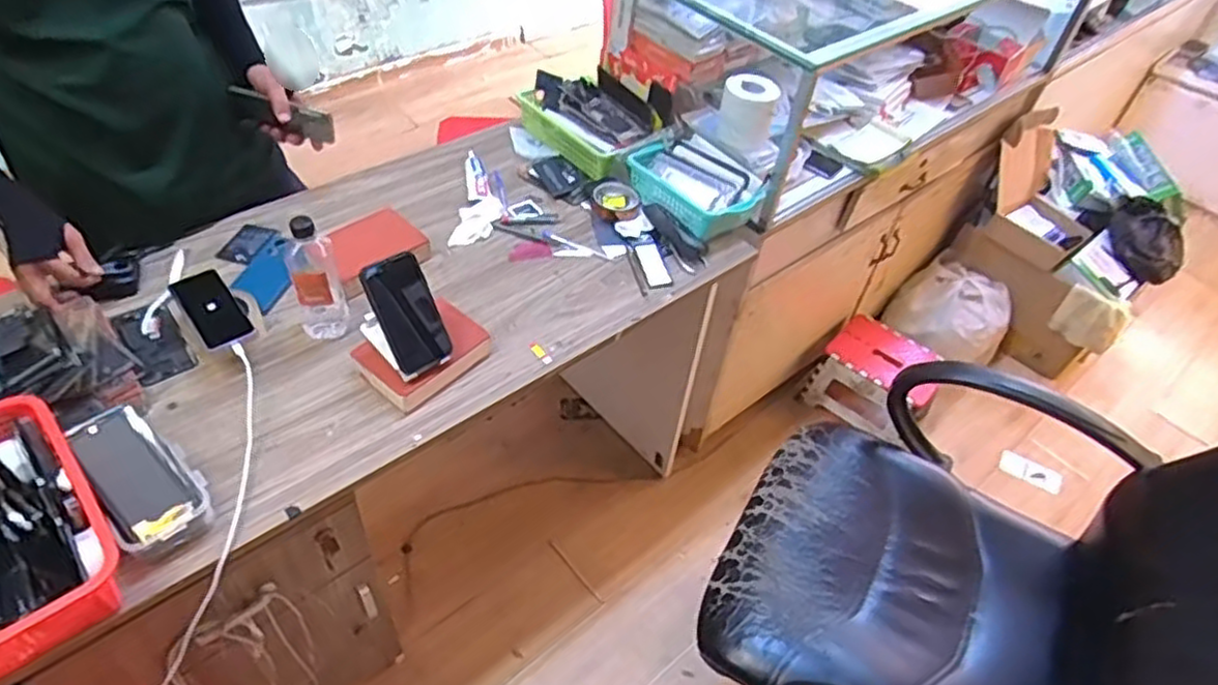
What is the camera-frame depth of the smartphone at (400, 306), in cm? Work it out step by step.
Opposite edges: (383, 259), (430, 368)
Real size parallel to the image plane ≈ 15.4 cm
Size in the image = √((430 - 383)² + (368 - 259)²) = 119 px
Focal length ≈ 730 px
Distance from the camera = focal length · real size / size in the image = 730 · 15.4 / 119 = 94.5 cm
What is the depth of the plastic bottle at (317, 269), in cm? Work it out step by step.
Opposite edges: (299, 214), (332, 340)
Real size parallel to the image plane ≈ 17.8 cm
Size in the image = √((332 - 299)² + (340 - 214)²) = 130 px
Distance from the camera = focal length · real size / size in the image = 730 · 17.8 / 130 = 100.0 cm
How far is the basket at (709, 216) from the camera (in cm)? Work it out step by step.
Opposite edges: (625, 160), (753, 217)
Real size parallel to the image plane ≈ 25.2 cm
Size in the image = √((753 - 625)² + (217 - 160)²) = 140 px
Distance from the camera = focal length · real size / size in the image = 730 · 25.2 / 140 = 131.4 cm
